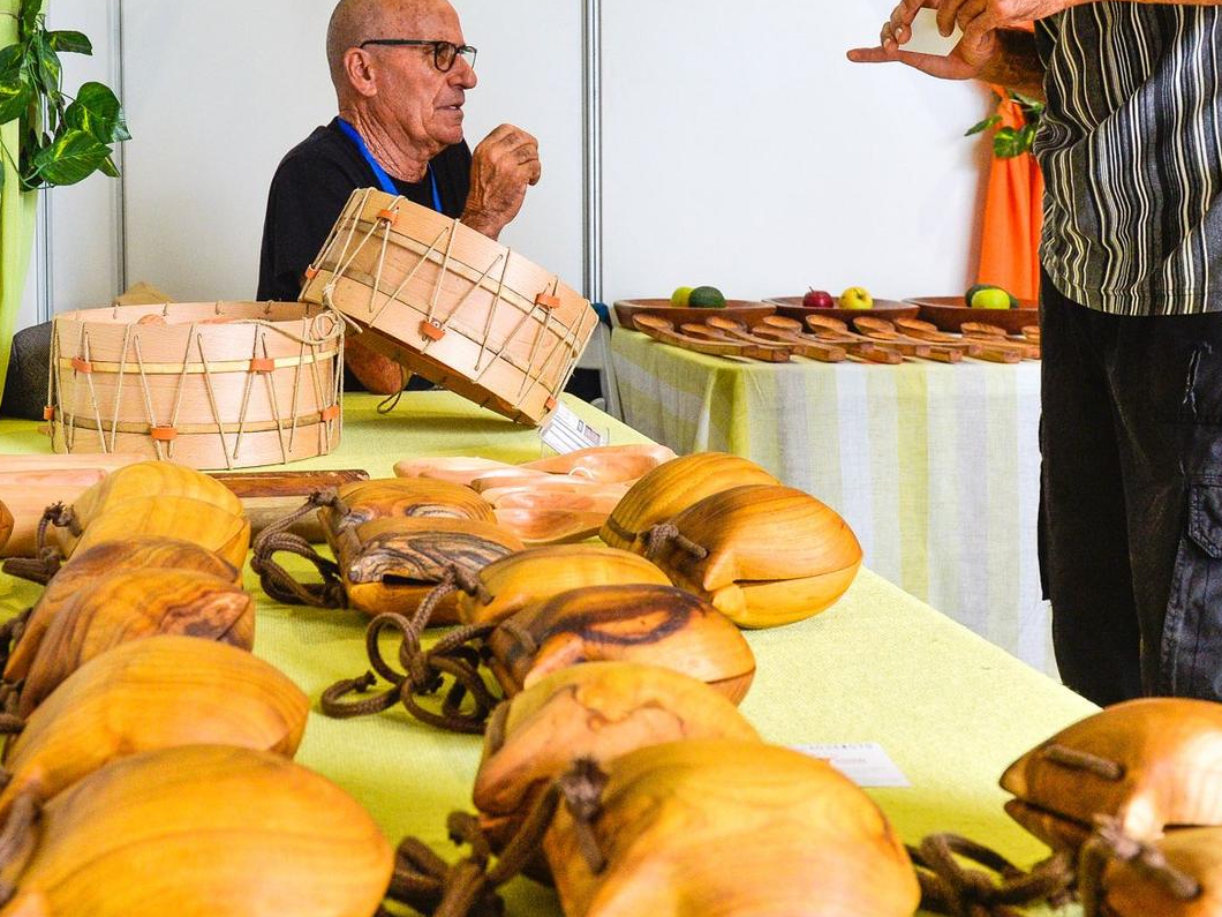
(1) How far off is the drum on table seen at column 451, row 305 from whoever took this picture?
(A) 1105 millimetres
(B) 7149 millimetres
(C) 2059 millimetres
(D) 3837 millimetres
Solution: (C)
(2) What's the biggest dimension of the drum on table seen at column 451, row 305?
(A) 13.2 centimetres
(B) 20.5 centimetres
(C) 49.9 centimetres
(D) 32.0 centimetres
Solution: (D)
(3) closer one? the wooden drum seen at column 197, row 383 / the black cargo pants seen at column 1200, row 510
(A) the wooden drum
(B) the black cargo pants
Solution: (B)
